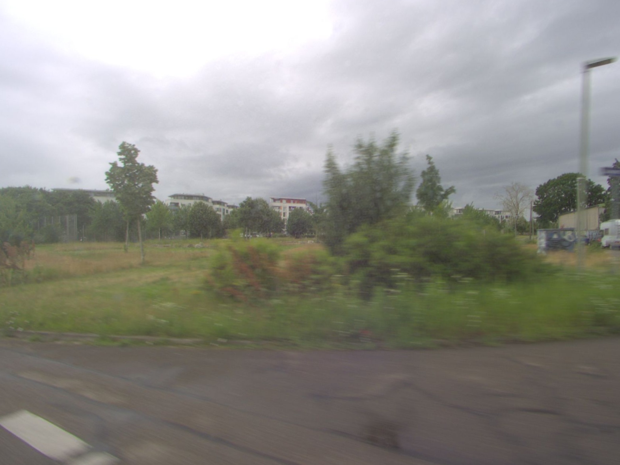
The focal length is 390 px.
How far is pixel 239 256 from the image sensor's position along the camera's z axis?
23.1 feet

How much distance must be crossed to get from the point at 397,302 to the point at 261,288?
2.26 meters

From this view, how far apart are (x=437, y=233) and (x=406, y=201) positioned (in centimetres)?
173

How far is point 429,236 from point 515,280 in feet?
6.56

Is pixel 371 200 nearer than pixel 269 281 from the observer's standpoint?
No

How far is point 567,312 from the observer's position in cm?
638

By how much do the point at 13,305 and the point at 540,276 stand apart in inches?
410

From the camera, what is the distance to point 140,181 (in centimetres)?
1901

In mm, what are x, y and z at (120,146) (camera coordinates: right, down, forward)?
(-9200, -4004, 18982)

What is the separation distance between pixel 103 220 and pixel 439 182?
7130 centimetres

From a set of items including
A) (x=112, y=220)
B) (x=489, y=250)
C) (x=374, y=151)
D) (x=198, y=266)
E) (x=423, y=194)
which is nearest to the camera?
(x=489, y=250)

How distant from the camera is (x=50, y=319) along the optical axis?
6.47 meters

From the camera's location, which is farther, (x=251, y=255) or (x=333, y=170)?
(x=333, y=170)

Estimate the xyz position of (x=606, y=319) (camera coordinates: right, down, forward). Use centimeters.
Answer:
(496, 140, 640)

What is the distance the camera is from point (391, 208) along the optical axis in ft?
30.2

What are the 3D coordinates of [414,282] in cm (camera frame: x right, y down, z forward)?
(203, 94, 747)

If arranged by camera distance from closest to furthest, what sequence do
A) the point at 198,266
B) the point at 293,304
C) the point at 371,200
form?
the point at 293,304, the point at 371,200, the point at 198,266

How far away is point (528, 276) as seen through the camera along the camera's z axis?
7725mm

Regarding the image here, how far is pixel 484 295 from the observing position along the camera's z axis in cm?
675

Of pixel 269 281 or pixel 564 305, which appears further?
pixel 269 281

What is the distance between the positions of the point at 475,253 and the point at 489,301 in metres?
1.54

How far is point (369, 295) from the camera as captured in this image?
7.58 m

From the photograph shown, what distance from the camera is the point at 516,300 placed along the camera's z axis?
6706mm
